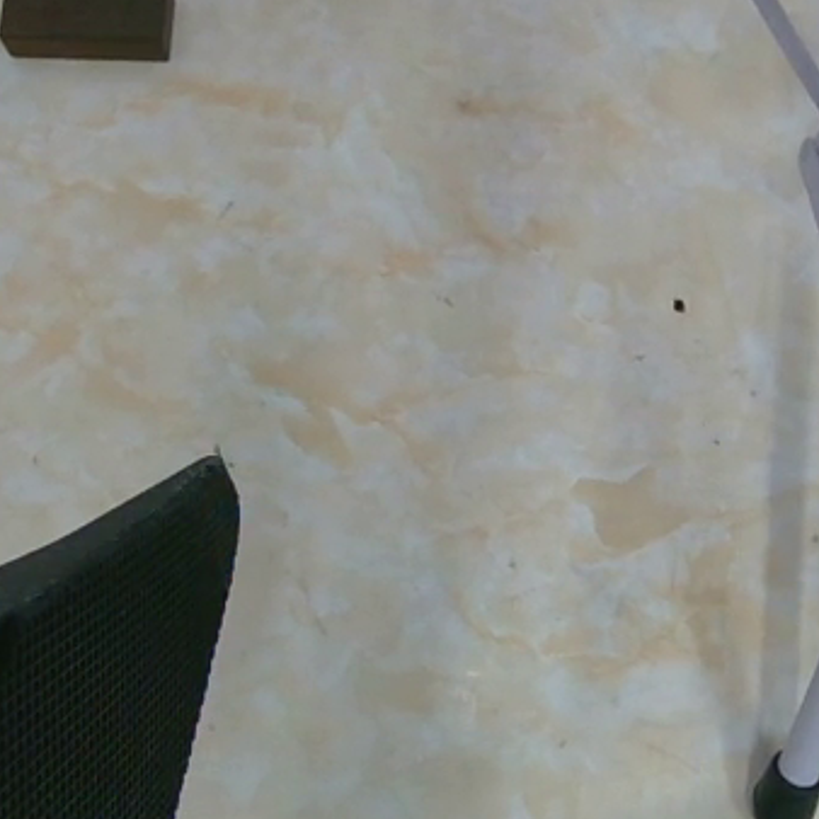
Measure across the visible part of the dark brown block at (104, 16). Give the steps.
True size ≈ 6.3 cm
Endpoints: (1, 13), (170, 19)
Size in the image = sqrt((170 - 1)^2 + (19 - 13)^2) = 169 px
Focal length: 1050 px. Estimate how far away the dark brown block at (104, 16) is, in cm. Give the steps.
Distance from the camera = focal length * true size / size in the image = 1050 * 6.3 / 169 = 39.1 cm
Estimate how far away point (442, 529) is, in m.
0.36
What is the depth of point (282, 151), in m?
0.40
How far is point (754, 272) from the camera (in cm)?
40.8
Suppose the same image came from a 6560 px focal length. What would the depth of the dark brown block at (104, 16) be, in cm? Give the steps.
Distance from the camera = focal length * true size / size in the image = 6560 * 6.3 / 169 = 244.5 cm
